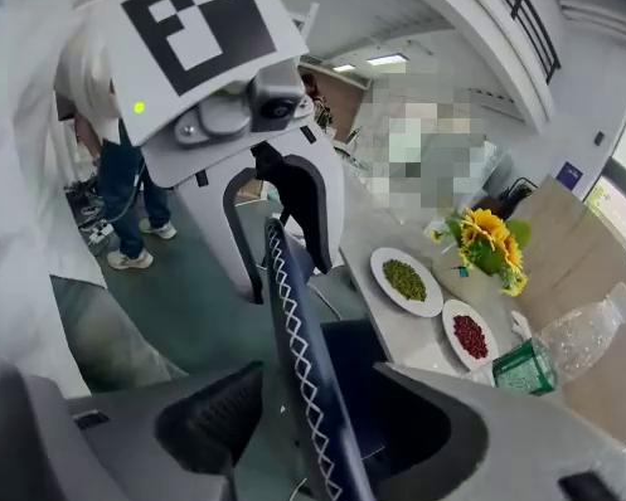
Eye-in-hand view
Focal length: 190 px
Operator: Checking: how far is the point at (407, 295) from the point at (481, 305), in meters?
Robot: 0.238 meters
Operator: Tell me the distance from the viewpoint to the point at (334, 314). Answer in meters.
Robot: 1.091 meters
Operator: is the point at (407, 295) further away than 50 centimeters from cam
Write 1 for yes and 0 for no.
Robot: 0
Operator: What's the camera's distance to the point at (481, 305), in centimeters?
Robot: 33.3 centimeters
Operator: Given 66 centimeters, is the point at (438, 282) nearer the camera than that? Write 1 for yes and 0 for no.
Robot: 1
